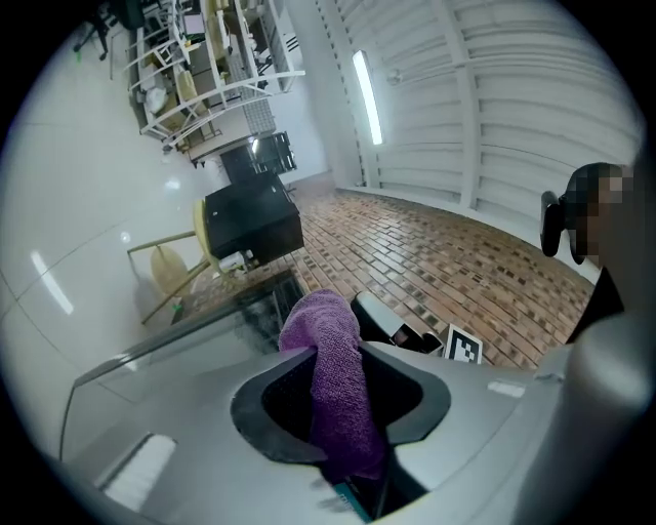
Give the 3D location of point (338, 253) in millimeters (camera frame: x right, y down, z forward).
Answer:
(42, -66, 1037)

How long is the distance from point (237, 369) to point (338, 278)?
79.2cm

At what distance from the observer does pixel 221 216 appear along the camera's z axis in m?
0.695

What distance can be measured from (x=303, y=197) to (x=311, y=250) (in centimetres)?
211.8

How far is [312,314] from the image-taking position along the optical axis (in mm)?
109

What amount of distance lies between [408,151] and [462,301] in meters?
2.027

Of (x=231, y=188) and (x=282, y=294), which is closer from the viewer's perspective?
(x=282, y=294)

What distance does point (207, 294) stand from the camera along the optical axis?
1.013 meters

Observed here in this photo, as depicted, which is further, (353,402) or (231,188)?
(231,188)

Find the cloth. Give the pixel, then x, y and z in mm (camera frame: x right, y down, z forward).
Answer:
(333, 386), at (1, 72, 77)

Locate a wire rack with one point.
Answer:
(204, 73)

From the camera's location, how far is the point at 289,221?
775mm

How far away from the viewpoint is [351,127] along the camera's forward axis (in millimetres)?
2174

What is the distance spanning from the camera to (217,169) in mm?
2939

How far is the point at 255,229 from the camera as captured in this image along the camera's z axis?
0.692 metres

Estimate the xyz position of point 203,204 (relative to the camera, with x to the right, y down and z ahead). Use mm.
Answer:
(-758, -347, 718)

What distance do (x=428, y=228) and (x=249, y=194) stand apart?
1.224 m

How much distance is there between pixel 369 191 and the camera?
2192 mm

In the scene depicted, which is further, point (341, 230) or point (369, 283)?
point (341, 230)
